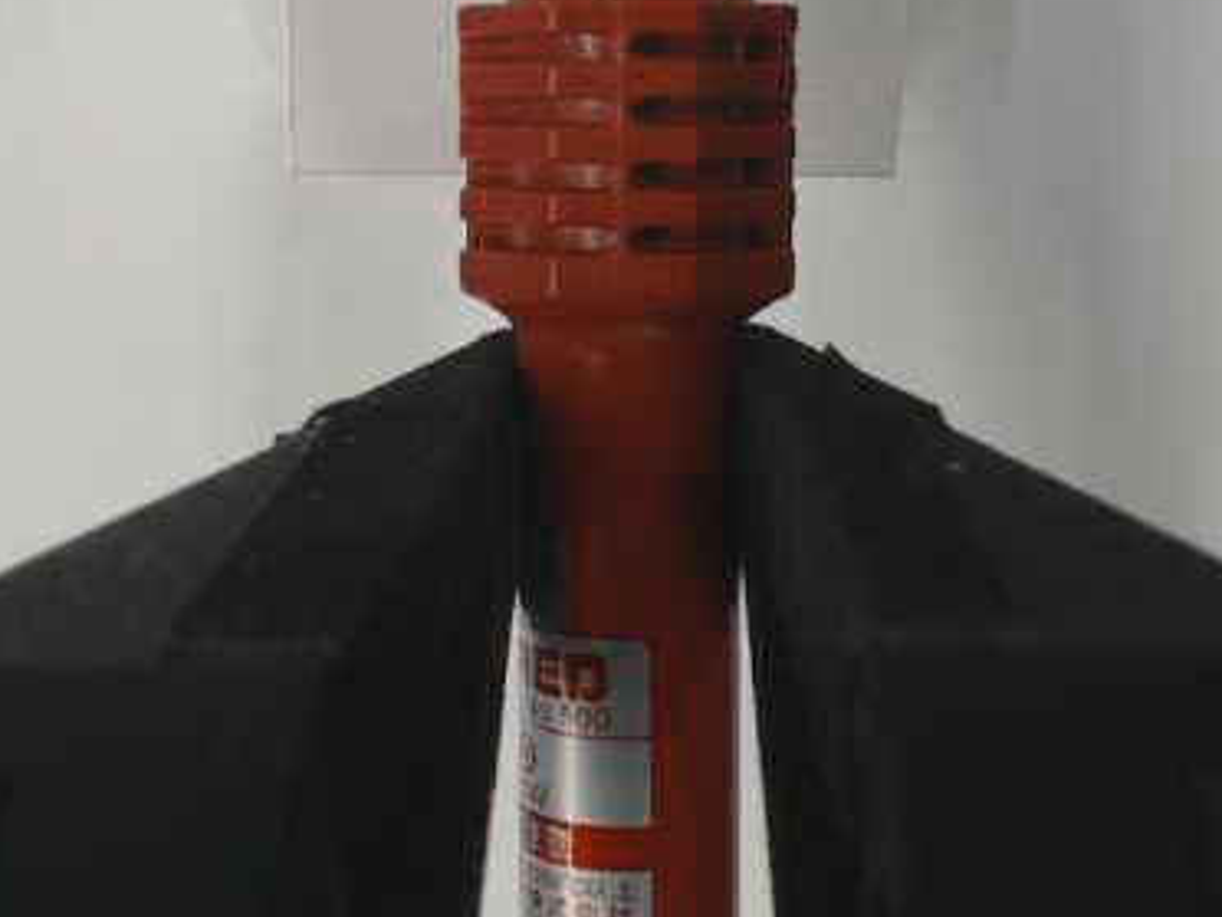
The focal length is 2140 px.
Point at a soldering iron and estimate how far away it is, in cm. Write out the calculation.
Position in the image: (619, 557)
Endpoints: (464, 244), (793, 244)
Apparent size = 793 - 464 = 329 px
True size ≈ 2.4 cm
Distance from the camera = focal length · true size / apparent size = 2140 · 2.4 / 329 = 15.6 cm
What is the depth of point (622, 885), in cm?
15.2
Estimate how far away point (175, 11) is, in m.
0.208
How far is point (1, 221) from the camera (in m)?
0.214
